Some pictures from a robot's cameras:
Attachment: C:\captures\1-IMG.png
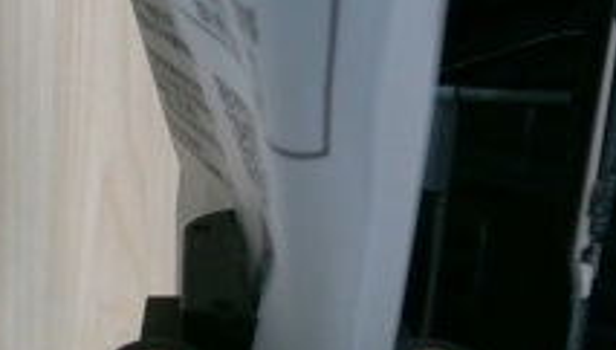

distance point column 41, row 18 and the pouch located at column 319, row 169 200 mm
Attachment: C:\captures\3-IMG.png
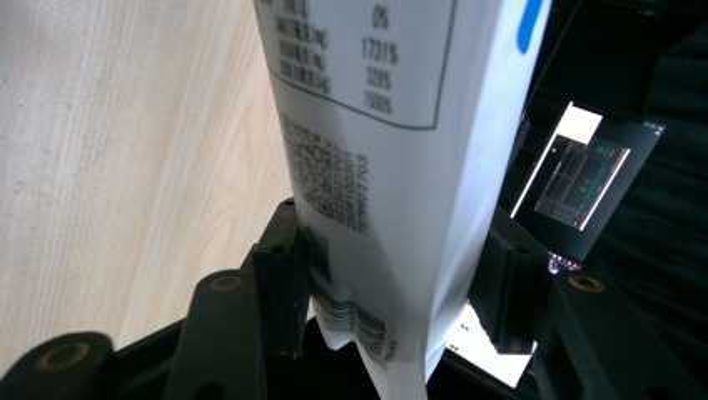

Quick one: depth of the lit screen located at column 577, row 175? 1666 mm
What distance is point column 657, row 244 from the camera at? 1951 mm
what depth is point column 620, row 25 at 1393 mm
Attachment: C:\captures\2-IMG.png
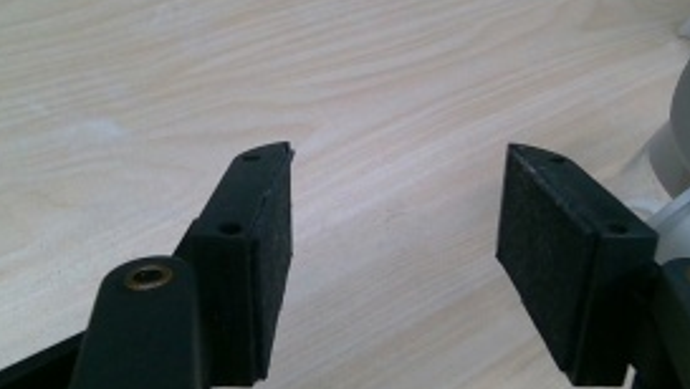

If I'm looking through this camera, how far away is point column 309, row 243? 228 mm
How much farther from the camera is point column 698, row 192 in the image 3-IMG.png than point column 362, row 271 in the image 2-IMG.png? 1595 mm
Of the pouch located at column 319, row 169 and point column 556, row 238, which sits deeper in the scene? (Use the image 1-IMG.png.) point column 556, row 238
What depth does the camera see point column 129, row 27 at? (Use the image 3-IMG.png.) 157 mm
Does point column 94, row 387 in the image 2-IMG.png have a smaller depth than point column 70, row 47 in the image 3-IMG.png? yes
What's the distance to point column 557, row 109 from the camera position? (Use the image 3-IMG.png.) 1504 mm
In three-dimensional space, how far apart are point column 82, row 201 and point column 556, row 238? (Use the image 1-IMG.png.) 1256 mm
